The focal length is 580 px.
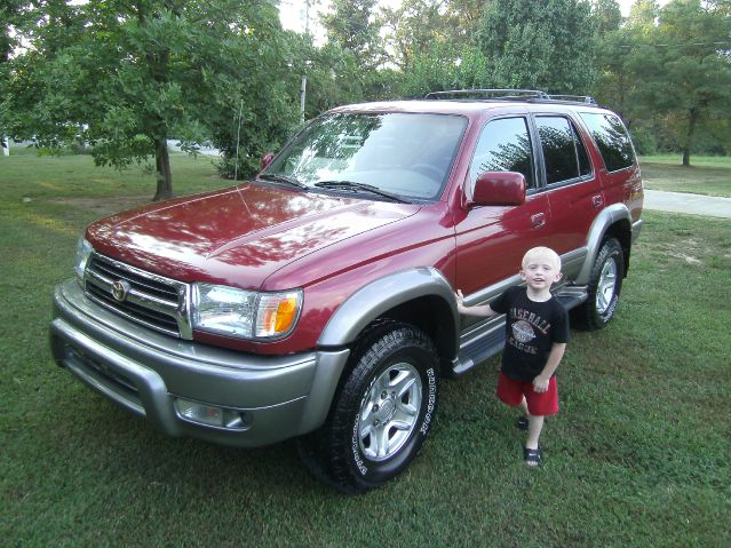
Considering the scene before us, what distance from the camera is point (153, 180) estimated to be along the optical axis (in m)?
14.0

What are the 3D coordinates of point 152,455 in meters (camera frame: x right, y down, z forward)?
(-1.09, 0.93, 3.00)

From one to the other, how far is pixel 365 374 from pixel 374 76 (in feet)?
31.8

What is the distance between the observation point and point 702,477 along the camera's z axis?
296 centimetres

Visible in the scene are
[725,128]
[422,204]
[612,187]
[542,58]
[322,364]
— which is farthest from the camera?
[725,128]

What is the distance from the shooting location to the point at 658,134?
146ft

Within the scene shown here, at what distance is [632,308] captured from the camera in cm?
561

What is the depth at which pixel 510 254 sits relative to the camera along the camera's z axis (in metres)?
3.48

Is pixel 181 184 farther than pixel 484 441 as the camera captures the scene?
Yes

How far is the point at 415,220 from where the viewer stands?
2910 mm

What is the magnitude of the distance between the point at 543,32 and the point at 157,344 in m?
23.1

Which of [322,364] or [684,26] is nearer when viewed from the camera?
[322,364]

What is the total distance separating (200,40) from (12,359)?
5.49 m

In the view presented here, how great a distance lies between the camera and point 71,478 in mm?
2781

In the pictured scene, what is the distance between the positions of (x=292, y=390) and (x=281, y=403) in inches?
2.5

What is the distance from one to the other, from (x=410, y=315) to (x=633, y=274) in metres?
4.82

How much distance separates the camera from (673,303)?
18.8 feet

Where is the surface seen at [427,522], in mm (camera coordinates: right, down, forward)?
(274, 1103, 2593)

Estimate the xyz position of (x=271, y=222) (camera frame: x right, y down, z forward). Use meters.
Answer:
(-0.46, -0.25, 2.84)

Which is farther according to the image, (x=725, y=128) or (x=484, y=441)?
(x=725, y=128)

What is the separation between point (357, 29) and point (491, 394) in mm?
35502

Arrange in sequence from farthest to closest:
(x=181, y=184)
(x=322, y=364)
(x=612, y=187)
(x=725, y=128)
1. (x=725, y=128)
2. (x=181, y=184)
3. (x=612, y=187)
4. (x=322, y=364)

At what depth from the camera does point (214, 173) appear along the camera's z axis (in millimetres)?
17301
